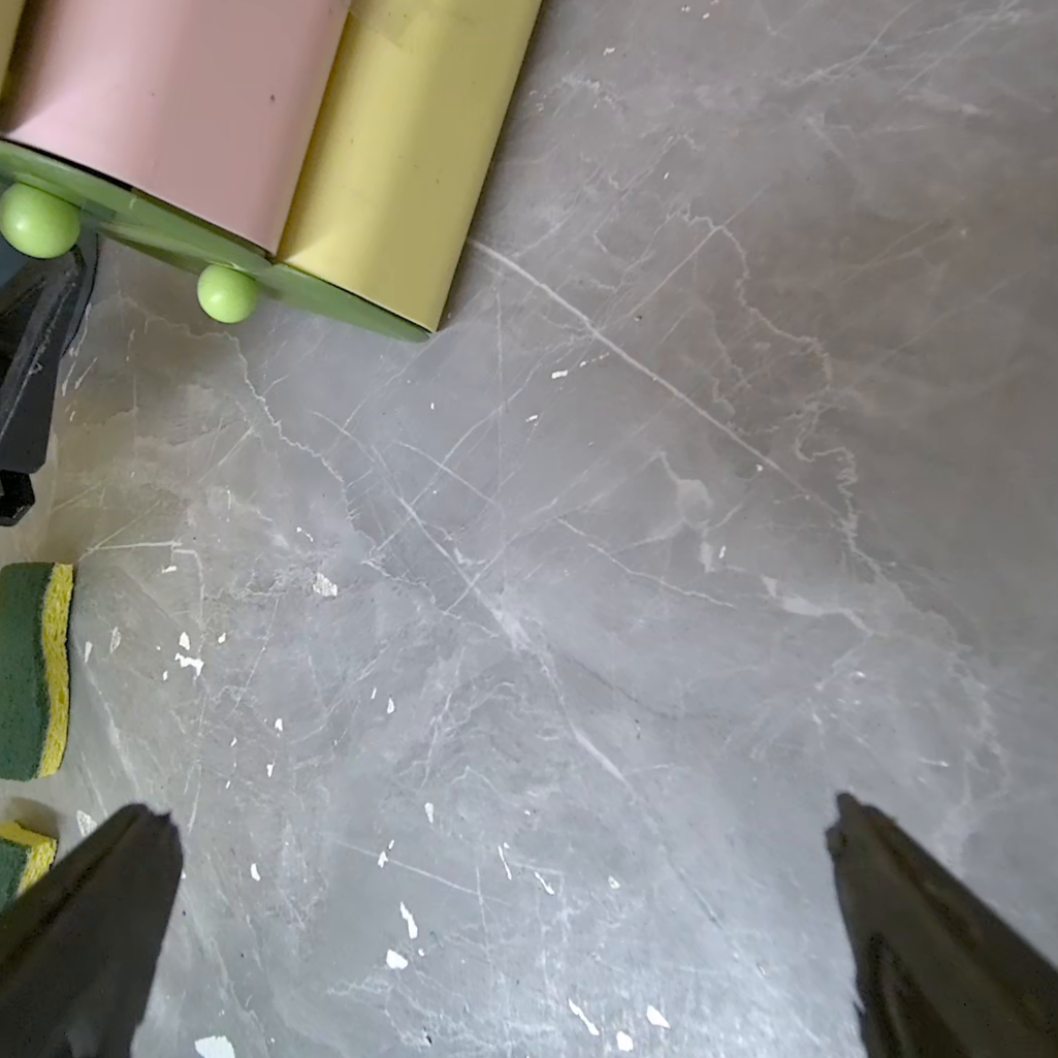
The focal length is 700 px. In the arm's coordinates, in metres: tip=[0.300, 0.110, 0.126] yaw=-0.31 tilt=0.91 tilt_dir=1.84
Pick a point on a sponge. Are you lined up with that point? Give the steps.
Sponge: pixel (24, 684)
Spot straight below the gripper: (742, 747)
Offset right in the image ~ -0.385 m
Offset up in the image ~ 0.003 m
Image right, in the arm's axes = (cos(yaw), sin(yaw)) = (cos(-0.31), sin(-0.31)) = (0.952, -0.305)
Image up, in the arm's axes = (-sin(yaw), cos(yaw)) = (0.305, 0.952)
Move = offset right * image right + offset up * image up = -0.385 * (0.952, -0.305) + 0.003 * (0.305, 0.952) = (-0.366, 0.120) m
Goal = tip + move = (0.300, 0.110) + (-0.366, 0.120) = (-0.066, 0.230) m
Length of the move = sqrt((-0.366)**2 + 0.120**2) = 0.385 m
Lined up (within 0.02 m)? 0.385 >= 0.02, so no
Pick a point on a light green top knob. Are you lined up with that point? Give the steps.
Light green top knob: pixel (230, 293)
Spot straight below the gripper: (742, 747)
Offset right in the image ~ -0.141 m
Offset up in the image ~ 0.134 m
Image right, in the arm's axes = (cos(yaw), sin(yaw)) = (cos(-0.31), sin(-0.31)) = (0.952, -0.305)
Image up, in the arm's axes = (-sin(yaw), cos(yaw)) = (0.305, 0.952)
Move = offset right * image right + offset up * image up = -0.141 * (0.952, -0.305) + 0.134 * (0.305, 0.952) = (-0.093, 0.171) m
Goal = tip + move = (0.300, 0.110) + (-0.093, 0.171) = (0.207, 0.281) m
Length of the move = sqrt((-0.093)**2 + 0.171**2) = 0.195 m
Lined up (within 0.02 m)? 0.195 >= 0.02, so no
